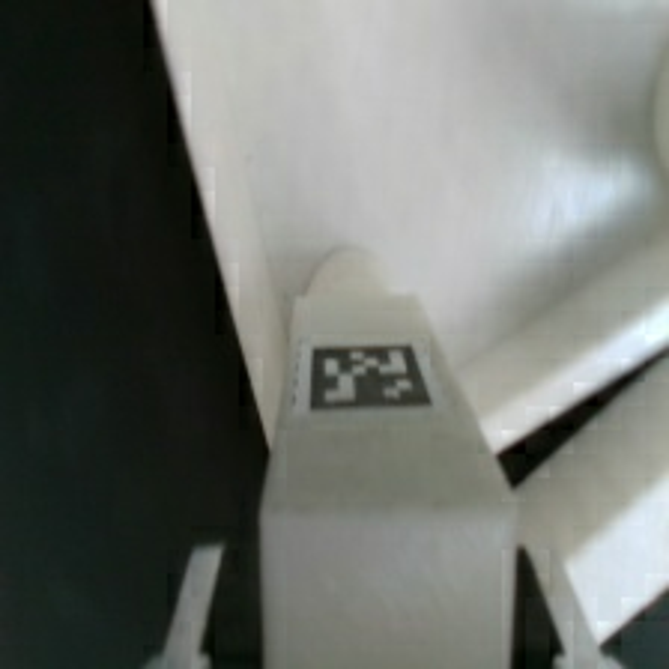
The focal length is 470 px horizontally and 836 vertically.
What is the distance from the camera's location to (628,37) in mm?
139

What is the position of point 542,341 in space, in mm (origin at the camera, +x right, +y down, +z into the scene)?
(60, 2, 139)

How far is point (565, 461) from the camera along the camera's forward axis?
0.156 meters

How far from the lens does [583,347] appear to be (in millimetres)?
128

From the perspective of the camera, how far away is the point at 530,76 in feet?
0.461

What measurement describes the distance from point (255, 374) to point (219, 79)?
51 millimetres

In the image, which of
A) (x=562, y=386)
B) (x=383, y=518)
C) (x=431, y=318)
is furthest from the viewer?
(x=431, y=318)

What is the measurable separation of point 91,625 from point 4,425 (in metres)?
0.049

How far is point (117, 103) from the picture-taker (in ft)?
0.463

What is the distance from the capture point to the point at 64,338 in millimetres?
152

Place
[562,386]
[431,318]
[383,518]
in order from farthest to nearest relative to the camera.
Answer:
[431,318] > [562,386] > [383,518]

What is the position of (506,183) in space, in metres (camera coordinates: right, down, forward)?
(0.051, -0.025, 0.145)

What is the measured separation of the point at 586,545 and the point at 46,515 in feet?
0.568

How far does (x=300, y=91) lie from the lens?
13.9 centimetres

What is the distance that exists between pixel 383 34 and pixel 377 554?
0.100 metres

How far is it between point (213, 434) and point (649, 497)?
0.436ft

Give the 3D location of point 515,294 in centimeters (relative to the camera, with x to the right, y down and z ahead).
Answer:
(5.6, -0.6, 15.0)

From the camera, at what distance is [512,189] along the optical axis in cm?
14.5

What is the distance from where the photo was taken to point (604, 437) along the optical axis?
15.1cm

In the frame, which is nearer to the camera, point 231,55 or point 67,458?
point 231,55

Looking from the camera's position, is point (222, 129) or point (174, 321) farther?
point (174, 321)

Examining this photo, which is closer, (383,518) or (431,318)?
(383,518)

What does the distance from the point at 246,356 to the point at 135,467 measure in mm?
61
